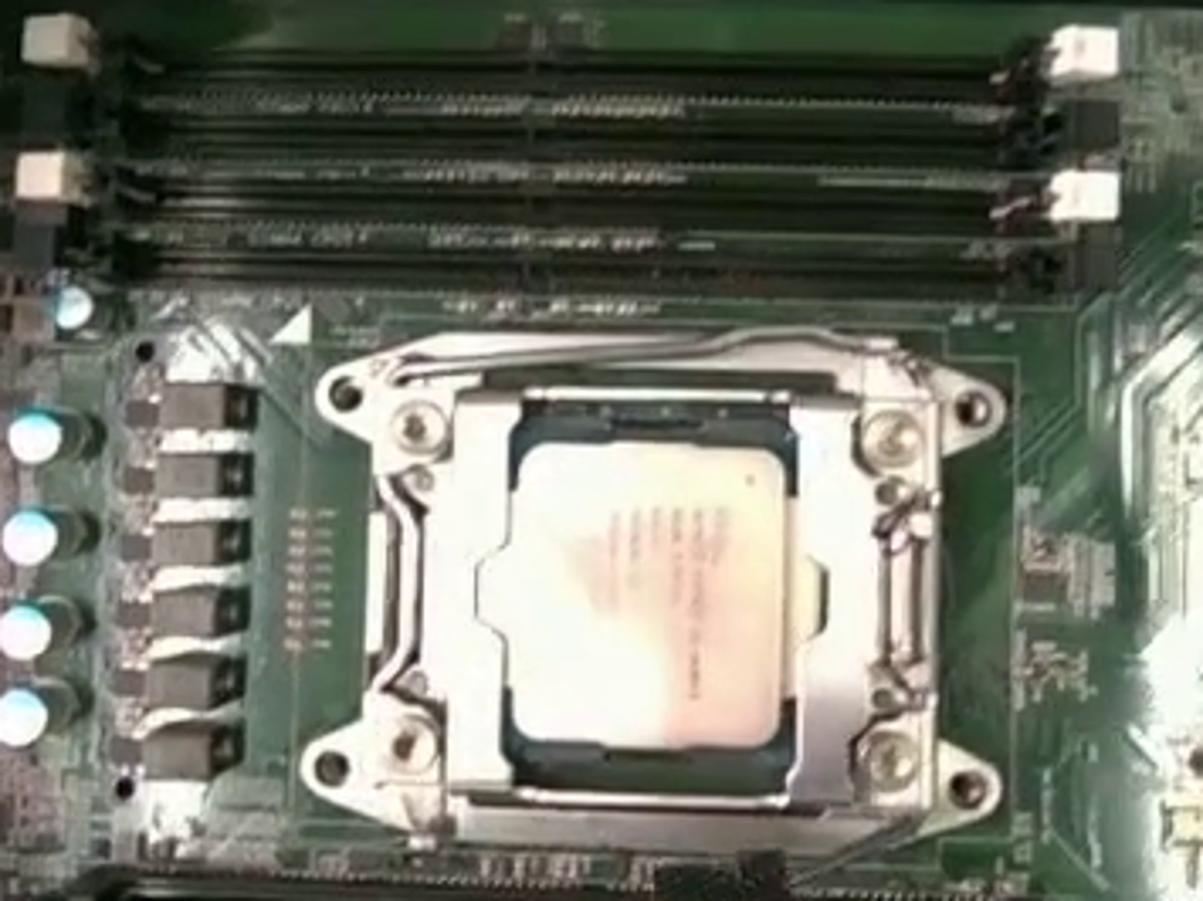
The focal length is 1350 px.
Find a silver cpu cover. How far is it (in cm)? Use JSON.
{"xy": [875, 591], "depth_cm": 19.3}
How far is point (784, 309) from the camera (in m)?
0.20
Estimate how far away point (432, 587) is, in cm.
19.6
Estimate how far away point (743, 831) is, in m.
0.20
